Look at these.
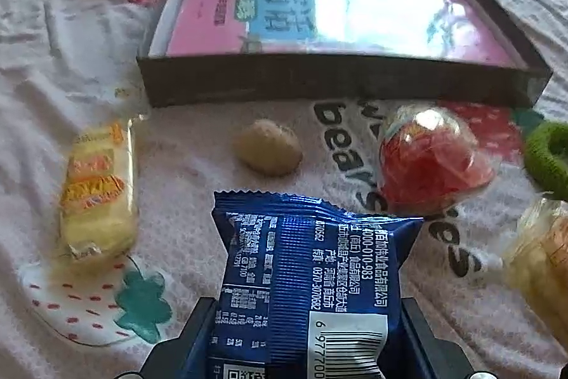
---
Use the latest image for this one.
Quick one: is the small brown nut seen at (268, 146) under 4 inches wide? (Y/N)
Y

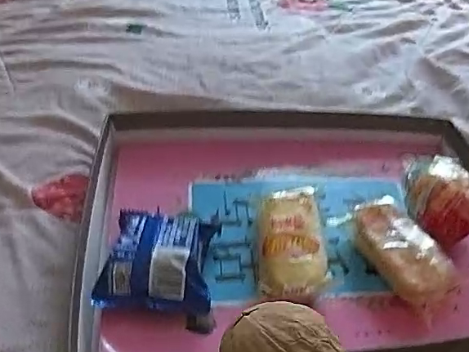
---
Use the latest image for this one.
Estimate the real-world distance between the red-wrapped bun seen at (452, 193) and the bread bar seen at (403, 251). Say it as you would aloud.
two inches

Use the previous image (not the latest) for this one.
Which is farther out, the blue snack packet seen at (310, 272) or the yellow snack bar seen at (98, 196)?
the yellow snack bar

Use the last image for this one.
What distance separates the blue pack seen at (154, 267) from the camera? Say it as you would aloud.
twelve inches

